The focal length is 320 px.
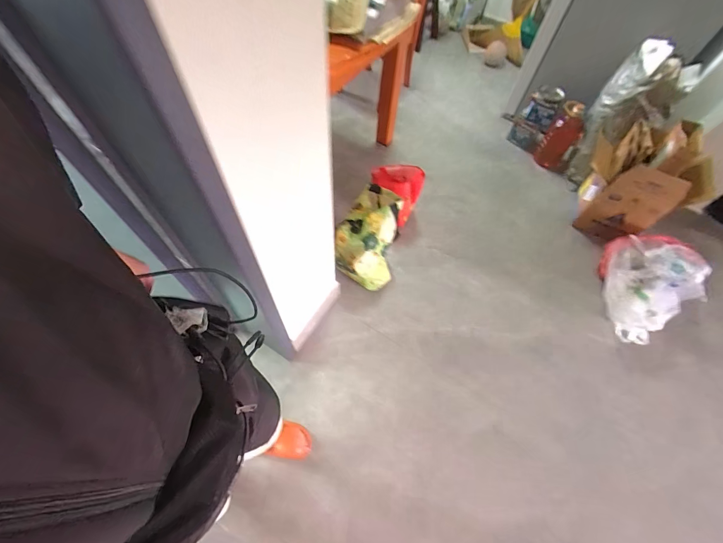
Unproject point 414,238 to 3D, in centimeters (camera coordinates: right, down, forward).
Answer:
(26.1, -16.4, 157.8)

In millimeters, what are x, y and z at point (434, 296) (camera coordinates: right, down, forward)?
(323, 109, 1422)

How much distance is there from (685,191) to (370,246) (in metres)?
1.330

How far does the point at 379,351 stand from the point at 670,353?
3.867ft

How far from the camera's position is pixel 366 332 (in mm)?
1328

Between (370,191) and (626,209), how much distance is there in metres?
1.198

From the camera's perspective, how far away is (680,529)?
1041 millimetres

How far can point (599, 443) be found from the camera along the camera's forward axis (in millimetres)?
1139

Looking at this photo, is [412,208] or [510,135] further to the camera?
[510,135]

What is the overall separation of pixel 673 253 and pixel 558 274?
1.343 feet

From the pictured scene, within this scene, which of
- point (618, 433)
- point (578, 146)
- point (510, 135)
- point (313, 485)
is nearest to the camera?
point (313, 485)

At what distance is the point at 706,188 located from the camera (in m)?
1.308

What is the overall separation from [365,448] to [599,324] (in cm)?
113.2

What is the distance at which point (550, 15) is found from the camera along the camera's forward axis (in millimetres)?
1628

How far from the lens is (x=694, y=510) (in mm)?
1069

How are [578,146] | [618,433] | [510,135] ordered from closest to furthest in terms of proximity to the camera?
[618,433]
[578,146]
[510,135]

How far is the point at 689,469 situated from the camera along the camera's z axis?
1.127 m

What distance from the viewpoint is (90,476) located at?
21.2cm

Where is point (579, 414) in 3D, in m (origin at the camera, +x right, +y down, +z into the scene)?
(0.806, 0.528, 1.187)

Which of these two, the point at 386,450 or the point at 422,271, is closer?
the point at 386,450

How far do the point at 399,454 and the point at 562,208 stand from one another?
58.82 inches

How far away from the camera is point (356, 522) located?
100.3cm

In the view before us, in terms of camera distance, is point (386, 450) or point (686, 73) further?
point (686, 73)
